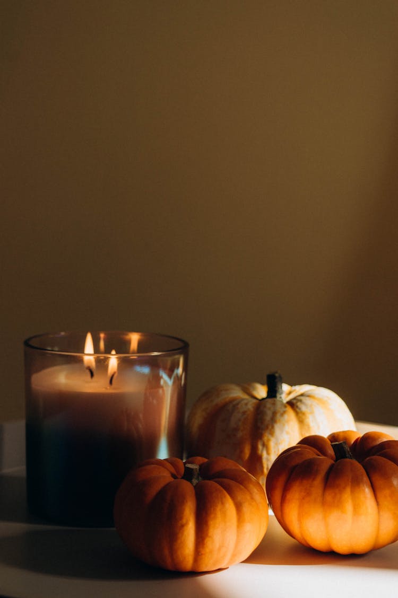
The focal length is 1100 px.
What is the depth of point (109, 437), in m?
0.573
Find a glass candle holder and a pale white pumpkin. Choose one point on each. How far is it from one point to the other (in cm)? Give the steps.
Glass candle holder: at (97, 416), depth ≈ 57.2 cm
Pale white pumpkin: at (261, 420), depth ≈ 63.5 cm
Offset in the image plane ≈ 8.9 cm
Depth offset = 63.5 - 57.2 = 6.3 cm
Total distance = sqrt(offset in the image plane^2 + depth offset^2) = sqrt(8.9^2 + 6.3^2) = 10.9 cm
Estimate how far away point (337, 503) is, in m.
0.530
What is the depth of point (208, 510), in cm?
51.2
